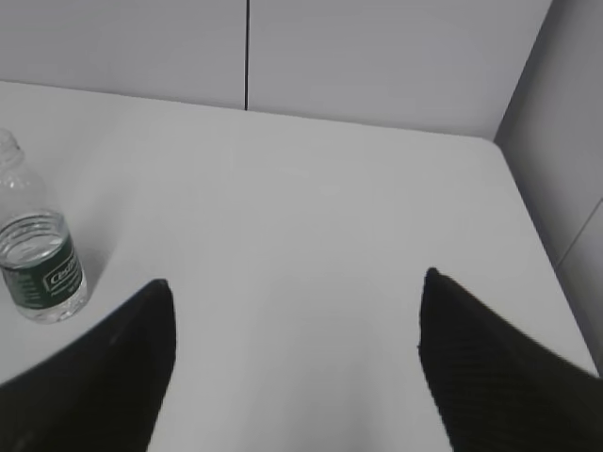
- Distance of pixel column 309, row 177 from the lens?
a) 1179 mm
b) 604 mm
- b
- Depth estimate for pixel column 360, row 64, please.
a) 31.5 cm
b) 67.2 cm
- b
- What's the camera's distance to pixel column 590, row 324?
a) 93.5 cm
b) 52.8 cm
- b
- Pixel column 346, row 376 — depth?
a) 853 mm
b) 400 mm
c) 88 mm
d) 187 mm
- b
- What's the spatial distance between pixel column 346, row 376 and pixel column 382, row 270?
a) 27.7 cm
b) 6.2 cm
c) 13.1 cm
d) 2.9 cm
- c
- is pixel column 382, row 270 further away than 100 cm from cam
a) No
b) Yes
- a
